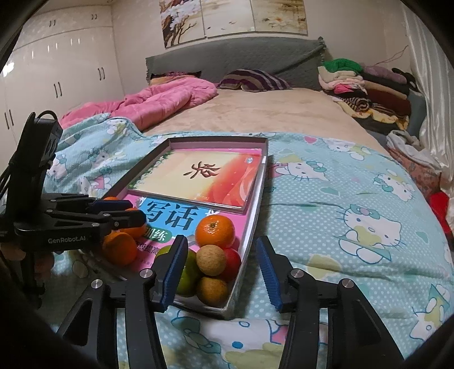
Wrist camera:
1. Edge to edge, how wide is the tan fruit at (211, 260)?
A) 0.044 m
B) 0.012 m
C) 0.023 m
C) 0.023 m
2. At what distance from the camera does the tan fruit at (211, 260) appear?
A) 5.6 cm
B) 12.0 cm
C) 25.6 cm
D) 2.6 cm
B) 12.0 cm
